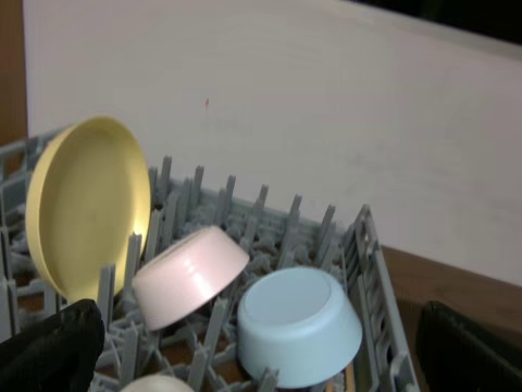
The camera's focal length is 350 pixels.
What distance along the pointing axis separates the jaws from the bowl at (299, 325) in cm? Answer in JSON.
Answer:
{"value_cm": 14.2}
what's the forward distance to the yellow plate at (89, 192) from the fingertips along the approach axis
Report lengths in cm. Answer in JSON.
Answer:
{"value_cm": 25.6}
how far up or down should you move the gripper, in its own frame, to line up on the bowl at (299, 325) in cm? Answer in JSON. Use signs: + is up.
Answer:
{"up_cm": -14.9}
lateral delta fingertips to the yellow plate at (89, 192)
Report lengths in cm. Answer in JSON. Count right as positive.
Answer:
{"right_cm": -16.9}
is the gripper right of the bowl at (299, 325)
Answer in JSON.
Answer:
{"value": false}
